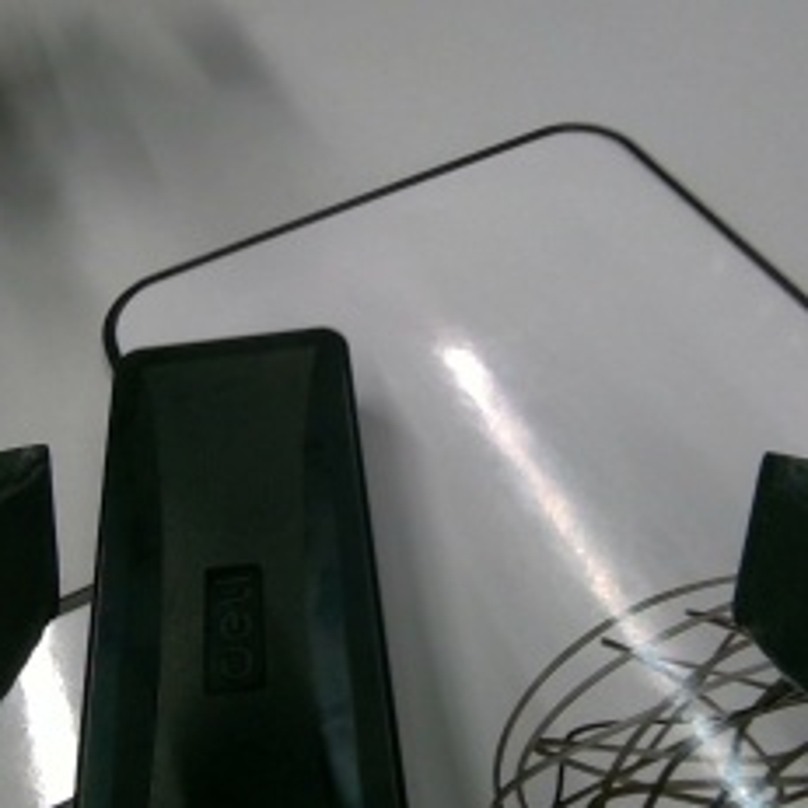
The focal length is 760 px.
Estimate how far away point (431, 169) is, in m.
0.229
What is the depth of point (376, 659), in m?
0.121
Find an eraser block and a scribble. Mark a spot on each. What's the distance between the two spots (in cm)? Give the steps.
Eraser block: pixel (246, 596), depth ≈ 12.8 cm
Scribble: pixel (641, 736), depth ≈ 13.8 cm
Gap in the image plane ≈ 7.7 cm
Depth gap = 13.8 - 12.8 = 1.0 cm
Straight-line distance = sqrt(gap in the image plane^2 + depth gap^2) = sqrt(7.7^2 + 1.0^2) = 7.8 cm
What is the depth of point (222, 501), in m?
0.138
